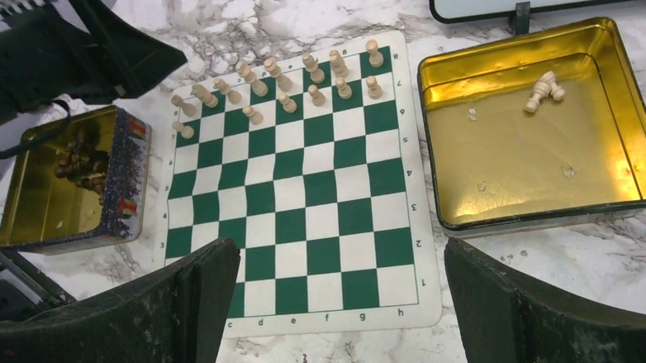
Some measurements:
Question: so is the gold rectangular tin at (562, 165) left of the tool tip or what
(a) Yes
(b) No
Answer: (b)

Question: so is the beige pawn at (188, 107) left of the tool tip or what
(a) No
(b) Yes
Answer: (b)

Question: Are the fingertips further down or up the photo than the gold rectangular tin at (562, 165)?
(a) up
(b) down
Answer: (b)

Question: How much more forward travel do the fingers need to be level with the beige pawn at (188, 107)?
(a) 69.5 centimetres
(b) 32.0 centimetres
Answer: (b)

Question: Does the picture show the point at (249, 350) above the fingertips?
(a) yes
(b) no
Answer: (b)

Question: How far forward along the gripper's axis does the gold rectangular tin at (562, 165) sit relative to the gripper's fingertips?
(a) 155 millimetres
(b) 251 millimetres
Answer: (a)

